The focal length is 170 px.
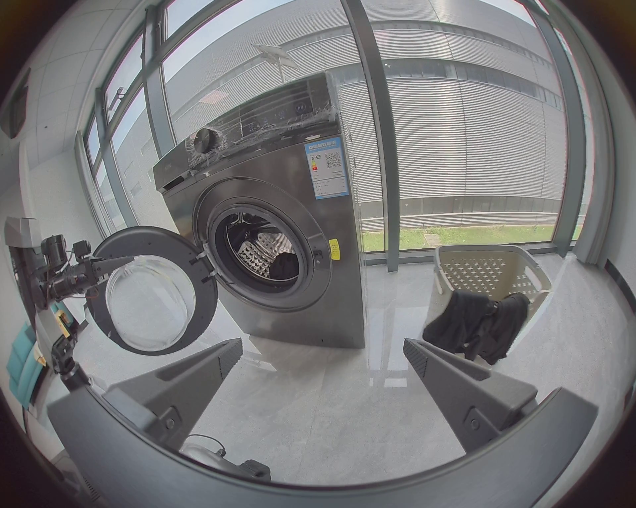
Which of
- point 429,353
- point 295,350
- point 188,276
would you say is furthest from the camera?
point 295,350

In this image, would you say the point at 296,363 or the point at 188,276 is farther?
the point at 296,363

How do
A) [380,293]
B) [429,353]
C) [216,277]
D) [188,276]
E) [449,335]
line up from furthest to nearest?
[380,293]
[216,277]
[188,276]
[449,335]
[429,353]

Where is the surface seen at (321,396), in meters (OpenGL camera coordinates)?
(0.009, -0.502, -0.499)

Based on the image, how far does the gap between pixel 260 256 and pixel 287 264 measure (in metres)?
0.118

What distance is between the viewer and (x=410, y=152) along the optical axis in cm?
73.6

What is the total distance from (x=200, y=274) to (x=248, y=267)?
174 millimetres

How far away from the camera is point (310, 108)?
0.240 meters

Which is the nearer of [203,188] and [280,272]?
[203,188]

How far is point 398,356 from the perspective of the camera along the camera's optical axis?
0.566 meters

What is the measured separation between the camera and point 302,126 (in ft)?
0.861

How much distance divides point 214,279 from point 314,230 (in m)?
0.416

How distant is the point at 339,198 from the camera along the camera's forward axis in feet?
1.080

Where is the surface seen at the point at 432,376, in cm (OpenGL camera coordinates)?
(5.5, -6.0, -6.3)

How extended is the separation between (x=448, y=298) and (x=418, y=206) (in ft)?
2.284

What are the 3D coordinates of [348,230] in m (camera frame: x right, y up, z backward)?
(0.063, 0.051, -0.362)

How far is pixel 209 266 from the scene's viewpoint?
525 millimetres

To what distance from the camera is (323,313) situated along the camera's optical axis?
1.761ft

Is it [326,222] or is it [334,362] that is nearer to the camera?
[326,222]

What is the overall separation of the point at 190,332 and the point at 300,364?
0.436m

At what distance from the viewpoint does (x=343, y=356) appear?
62.2 centimetres

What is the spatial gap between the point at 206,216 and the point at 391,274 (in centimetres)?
96.4

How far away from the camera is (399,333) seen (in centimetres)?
64.7
